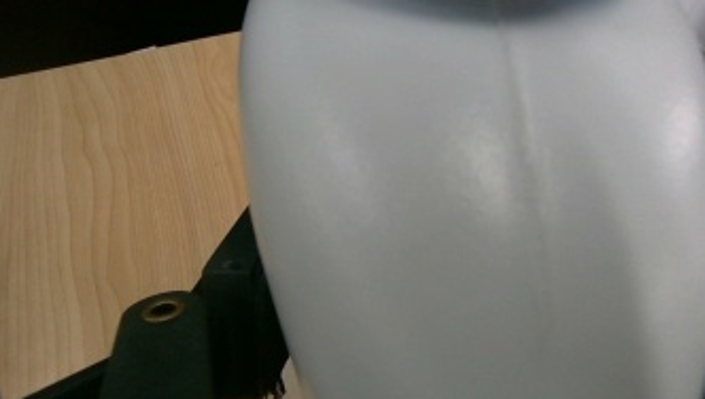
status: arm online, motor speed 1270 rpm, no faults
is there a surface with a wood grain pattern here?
yes, there is
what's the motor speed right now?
1270 rpm
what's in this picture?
a big, smooth pale grey rounded object up close, with a light wood-grain surface and some dark parts beside it.
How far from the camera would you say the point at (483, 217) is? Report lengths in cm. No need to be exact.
Roughly 6 centimeters from the viewpoint.
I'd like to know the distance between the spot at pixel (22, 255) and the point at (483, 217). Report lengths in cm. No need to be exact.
Straight line: 36 centimeters.
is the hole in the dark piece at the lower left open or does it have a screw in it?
it looks open, with a brassy ring around it.
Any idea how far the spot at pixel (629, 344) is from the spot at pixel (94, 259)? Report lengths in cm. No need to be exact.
Best guess: 34 centimeters.
